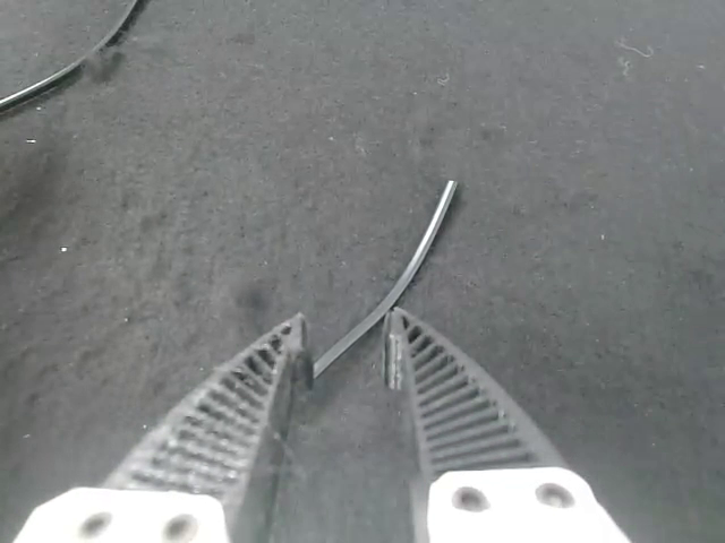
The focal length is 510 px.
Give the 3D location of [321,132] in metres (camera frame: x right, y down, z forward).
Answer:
(-0.017, -0.061, 0.238)

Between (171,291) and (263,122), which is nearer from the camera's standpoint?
(171,291)

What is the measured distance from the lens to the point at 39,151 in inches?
9.46

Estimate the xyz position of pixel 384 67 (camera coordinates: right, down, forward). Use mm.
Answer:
(14, -97, 253)

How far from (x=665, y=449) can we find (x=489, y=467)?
12.4cm

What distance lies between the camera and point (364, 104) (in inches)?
9.59

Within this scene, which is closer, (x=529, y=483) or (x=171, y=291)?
(x=529, y=483)

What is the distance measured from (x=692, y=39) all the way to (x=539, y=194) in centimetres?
12.2

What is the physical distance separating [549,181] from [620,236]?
0.04 m

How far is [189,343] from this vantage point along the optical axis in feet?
0.65

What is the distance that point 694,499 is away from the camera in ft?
0.55

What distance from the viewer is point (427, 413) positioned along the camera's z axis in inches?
3.88

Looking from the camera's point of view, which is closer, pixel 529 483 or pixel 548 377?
pixel 529 483

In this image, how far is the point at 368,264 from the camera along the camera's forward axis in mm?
209

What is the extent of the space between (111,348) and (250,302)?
5.5 centimetres

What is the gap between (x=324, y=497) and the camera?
0.567 feet

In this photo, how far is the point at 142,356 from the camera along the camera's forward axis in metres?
0.20

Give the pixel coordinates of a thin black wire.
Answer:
(402, 284)
